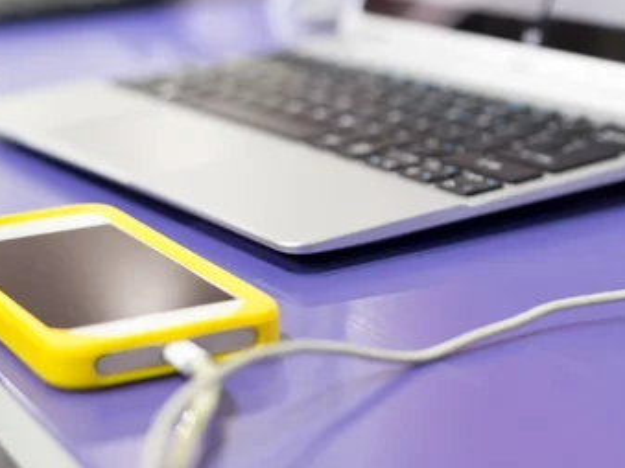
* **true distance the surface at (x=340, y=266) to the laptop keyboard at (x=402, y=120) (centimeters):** 11.1
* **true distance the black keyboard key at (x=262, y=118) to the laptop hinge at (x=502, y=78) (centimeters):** 11.3
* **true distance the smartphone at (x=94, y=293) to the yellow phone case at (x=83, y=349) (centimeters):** 3.2
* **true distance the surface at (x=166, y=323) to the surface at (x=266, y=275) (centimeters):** 6.9
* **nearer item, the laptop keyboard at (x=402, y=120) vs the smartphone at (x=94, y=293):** smartphone
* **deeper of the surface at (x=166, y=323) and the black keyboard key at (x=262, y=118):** black keyboard key at (x=262, y=118)
